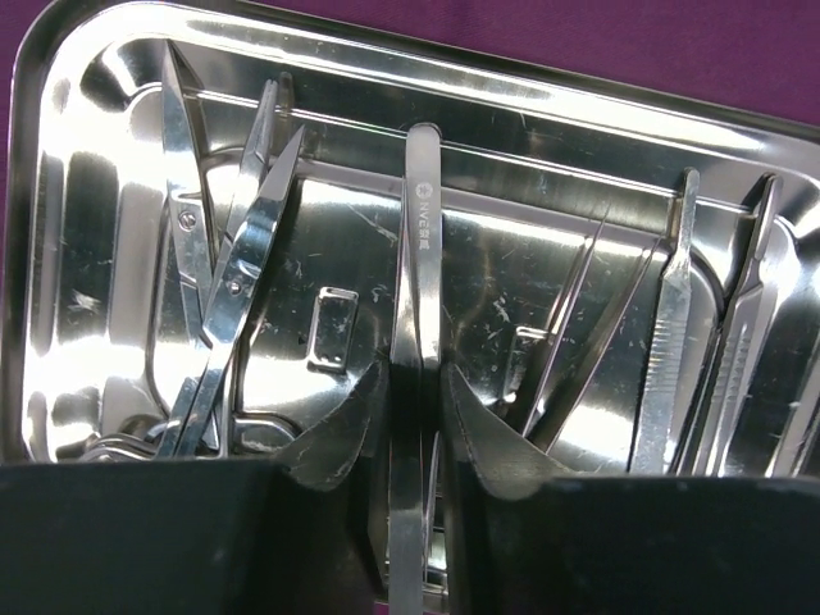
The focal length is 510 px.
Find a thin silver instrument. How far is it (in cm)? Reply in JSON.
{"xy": [656, 413], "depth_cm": 15.4}
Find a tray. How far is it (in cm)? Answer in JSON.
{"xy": [547, 150], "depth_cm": 14.0}
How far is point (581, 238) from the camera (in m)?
0.14
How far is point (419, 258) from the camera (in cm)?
14.4
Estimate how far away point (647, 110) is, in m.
0.14
